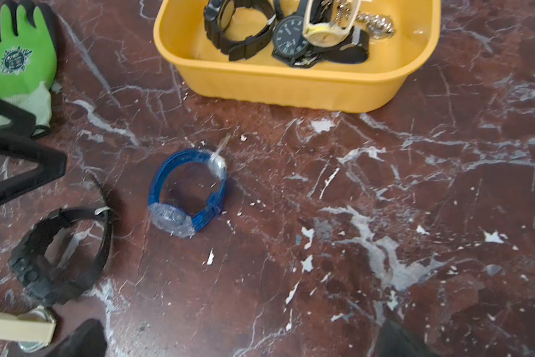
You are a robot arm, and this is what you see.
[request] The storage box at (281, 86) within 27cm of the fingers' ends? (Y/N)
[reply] Y
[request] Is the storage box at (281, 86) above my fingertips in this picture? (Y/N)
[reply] Y
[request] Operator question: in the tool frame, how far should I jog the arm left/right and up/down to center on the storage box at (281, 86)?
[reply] right 3.5cm, up 3.7cm
